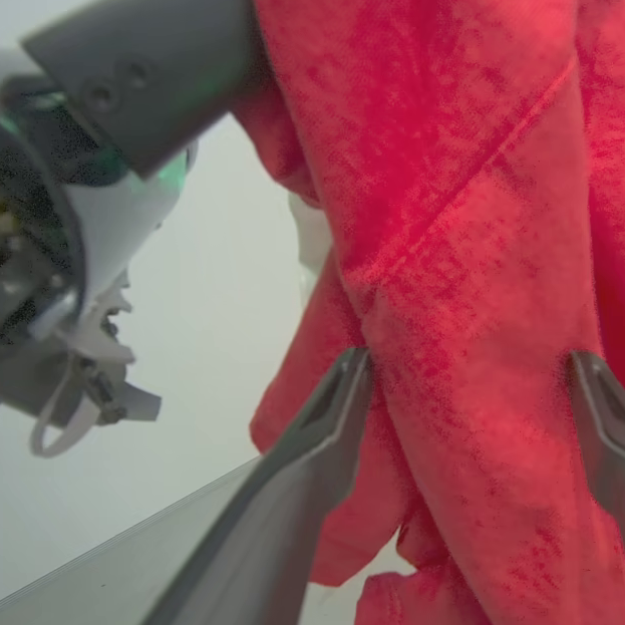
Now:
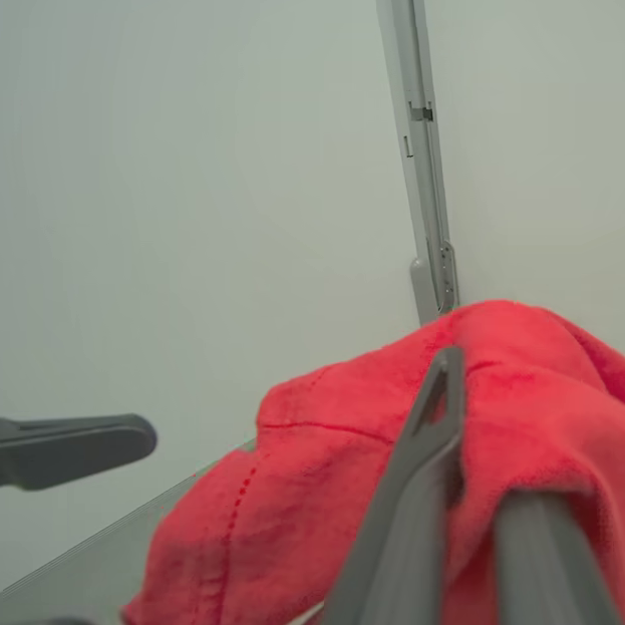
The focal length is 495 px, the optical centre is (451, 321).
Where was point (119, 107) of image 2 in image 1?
hidden
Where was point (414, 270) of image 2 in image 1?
hidden
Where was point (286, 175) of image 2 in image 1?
hidden
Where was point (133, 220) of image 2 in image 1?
[206, 196]
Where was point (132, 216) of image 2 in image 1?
[205, 192]
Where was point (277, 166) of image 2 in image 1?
hidden
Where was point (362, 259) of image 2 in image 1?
hidden
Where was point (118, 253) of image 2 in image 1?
[191, 227]
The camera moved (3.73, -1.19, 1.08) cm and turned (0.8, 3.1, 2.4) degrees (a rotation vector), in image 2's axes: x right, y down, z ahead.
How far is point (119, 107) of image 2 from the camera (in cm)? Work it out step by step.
In image 1: hidden, so can't triangulate
Depth by eye ≈ 55.0 cm
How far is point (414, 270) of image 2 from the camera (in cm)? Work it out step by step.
In image 1: hidden, so can't triangulate
Depth by eye ≈ 93.7 cm
